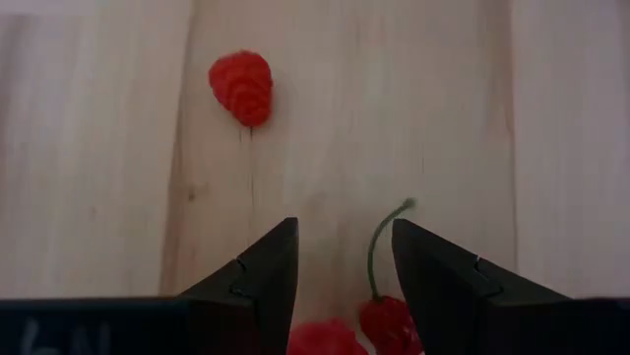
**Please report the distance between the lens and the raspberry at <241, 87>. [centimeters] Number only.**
11.8

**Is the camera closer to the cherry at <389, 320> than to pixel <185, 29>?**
Yes.

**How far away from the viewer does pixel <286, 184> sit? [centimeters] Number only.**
12.9

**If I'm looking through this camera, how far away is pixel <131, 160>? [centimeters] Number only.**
13.1

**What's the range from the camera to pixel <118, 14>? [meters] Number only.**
0.140

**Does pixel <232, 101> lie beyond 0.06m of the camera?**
Yes.

